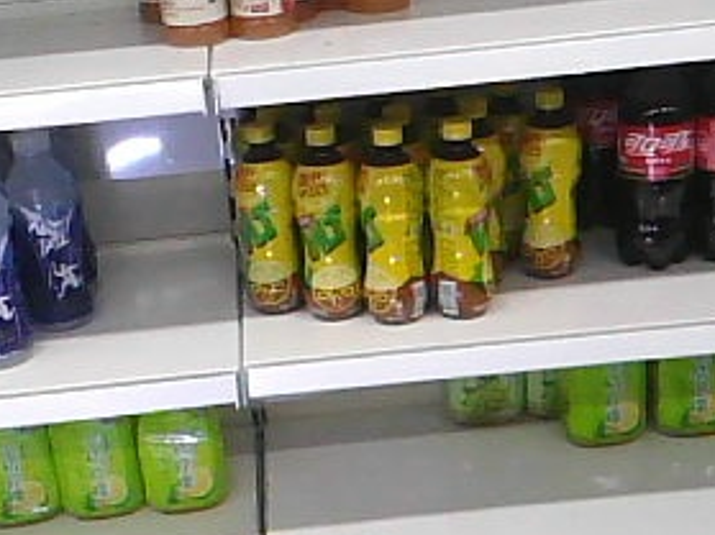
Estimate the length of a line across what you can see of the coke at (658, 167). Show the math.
Physical size ~ 7.6 cm
Edges: (618, 167), (693, 167)
Size in the image = 693 - 618 = 75 px
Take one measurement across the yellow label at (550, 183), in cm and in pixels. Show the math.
Physical size ~ 12.5 cm
Edges: (550, 131), (550, 247)
Size in the image = 247 - 131 = 116 px
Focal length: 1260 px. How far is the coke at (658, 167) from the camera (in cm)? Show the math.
Distance from the camera = focal length * physical size / size in the image = 1260 * 7.6 / 75 = 127.7 cm
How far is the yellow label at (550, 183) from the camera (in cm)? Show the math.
Distance from the camera = focal length * physical size / size in the image = 1260 * 12.5 / 116 = 135.8 cm
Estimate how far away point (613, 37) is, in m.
1.124
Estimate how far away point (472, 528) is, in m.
1.399
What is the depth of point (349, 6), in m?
1.306
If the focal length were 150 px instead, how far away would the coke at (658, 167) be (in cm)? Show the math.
Distance from the camera = focal length * physical size / size in the image = 150 * 7.6 / 75 = 15.2 cm
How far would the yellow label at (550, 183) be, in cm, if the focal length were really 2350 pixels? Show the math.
Distance from the camera = focal length * physical size / size in the image = 2350 * 12.5 / 116 = 253.2 cm
